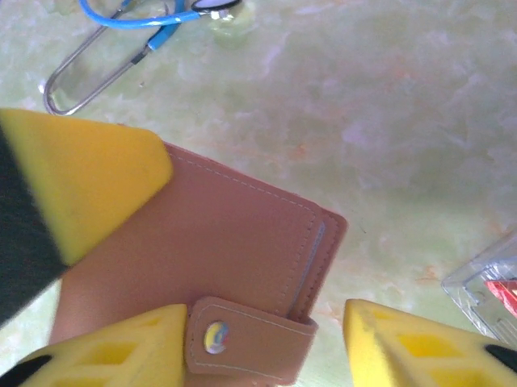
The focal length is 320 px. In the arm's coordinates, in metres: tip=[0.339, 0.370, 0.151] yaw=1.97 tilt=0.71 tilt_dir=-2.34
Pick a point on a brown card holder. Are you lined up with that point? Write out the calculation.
Brown card holder: at (219, 250)
Going straight down, the gripper lands at: (274, 312)
Offset right in the image ~ -0.012 m
Offset up in the image ~ 0.019 m
Image right, in the arm's axes = (cos(yaw), sin(yaw)) = (cos(1.97), sin(1.97)) = (-0.389, 0.921)
Image up, in the arm's axes = (-sin(yaw), cos(yaw)) = (-0.921, -0.389)
Move = offset right * image right + offset up * image up = -0.012 * (-0.389, 0.921) + 0.019 * (-0.921, -0.389) = (-0.013, -0.018) m
New position = tip + move = (0.339, 0.370) + (-0.013, -0.018) = (0.326, 0.352) m
Distance to move = sqrt((-0.013)**2 + (-0.018)**2) = 0.022 m
Lined up (within 0.02 m)? 0.022 >= 0.02, so no
